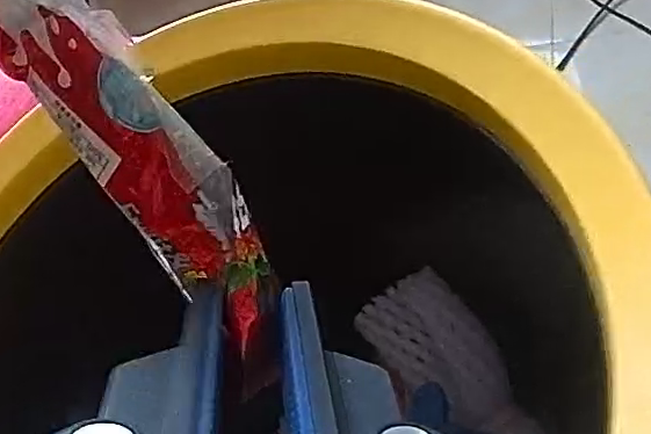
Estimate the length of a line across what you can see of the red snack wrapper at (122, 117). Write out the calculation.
Real size ≈ 1.8 cm
Opposite edges: (77, 155), (155, 90)
Size in pixels = √((155 − 77)² + (155 − 90)²) = 102 px
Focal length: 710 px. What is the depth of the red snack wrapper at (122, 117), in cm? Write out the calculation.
Distance from the camera = focal length × real size / size in pixels = 710 × 1.8 / 102 = 12.5 cm
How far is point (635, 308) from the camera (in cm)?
12.7
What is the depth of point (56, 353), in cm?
28.1
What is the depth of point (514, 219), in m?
0.20
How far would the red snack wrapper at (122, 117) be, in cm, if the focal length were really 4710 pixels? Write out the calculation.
Distance from the camera = focal length × real size / size in pixels = 4710 × 1.8 / 102 = 83.1 cm
